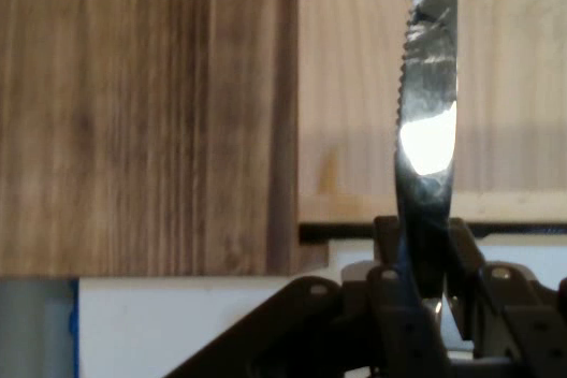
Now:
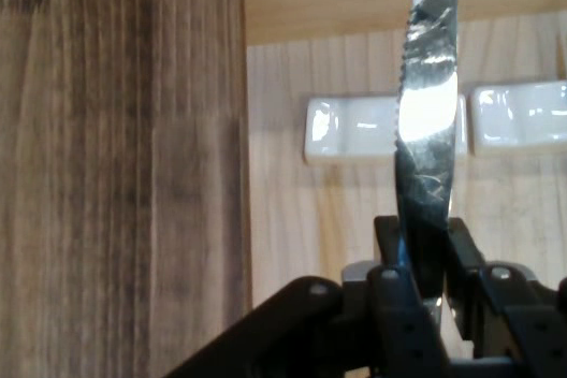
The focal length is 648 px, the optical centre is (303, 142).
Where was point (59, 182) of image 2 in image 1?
out of view
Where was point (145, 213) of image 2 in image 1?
out of view
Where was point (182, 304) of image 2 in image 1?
[238, 46]
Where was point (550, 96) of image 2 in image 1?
out of view
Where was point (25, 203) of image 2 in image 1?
out of view
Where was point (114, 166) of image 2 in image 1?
out of view
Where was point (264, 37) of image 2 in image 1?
out of view
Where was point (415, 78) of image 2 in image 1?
moved
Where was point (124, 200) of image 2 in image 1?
out of view
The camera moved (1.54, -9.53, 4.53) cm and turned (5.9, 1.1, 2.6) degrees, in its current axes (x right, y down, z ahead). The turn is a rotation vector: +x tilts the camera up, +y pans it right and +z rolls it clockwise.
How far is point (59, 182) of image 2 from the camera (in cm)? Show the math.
In image 1: out of view, so can't triangulate
Depth by eye: about 35.1 cm
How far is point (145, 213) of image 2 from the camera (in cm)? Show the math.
In image 1: out of view, so can't triangulate
Depth by eye: about 33.9 cm
